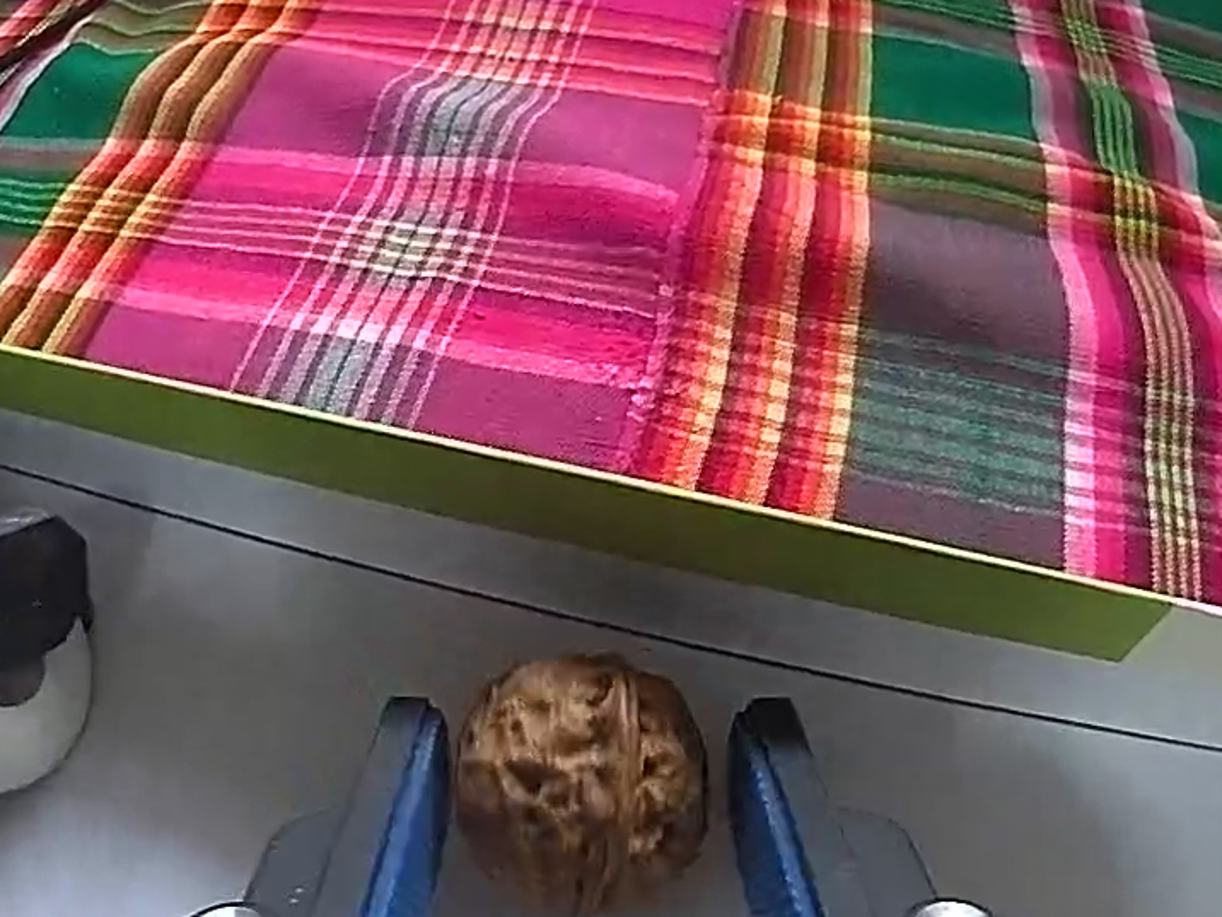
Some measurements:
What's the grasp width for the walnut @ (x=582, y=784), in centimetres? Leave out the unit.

2.8

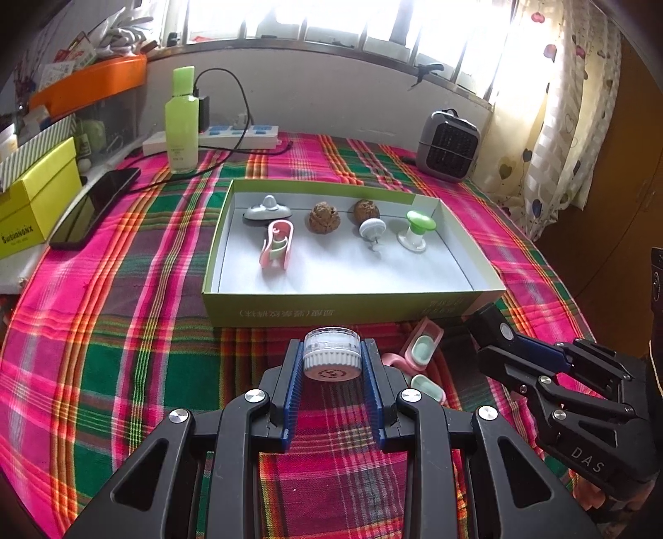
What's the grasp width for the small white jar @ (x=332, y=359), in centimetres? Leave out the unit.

2.5

